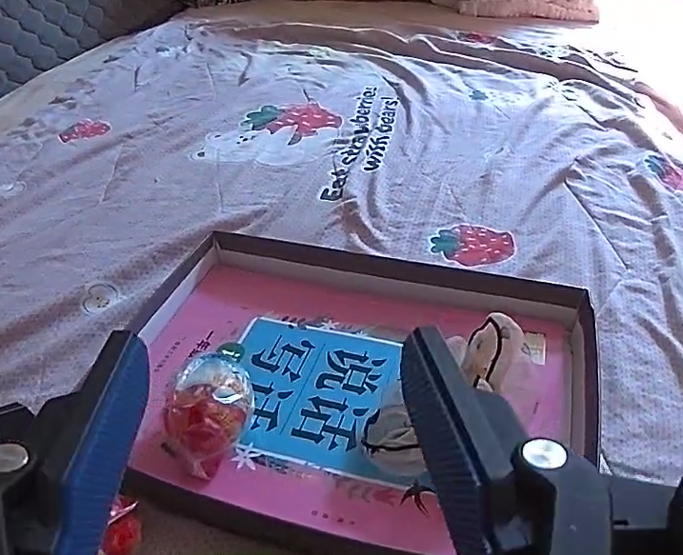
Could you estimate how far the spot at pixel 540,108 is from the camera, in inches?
roughly 26.7 in
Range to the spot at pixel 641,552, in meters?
roughly 0.075 m
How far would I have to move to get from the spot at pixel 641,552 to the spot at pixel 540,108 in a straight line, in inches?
roughly 26.9 in
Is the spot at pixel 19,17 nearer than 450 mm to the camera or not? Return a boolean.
false
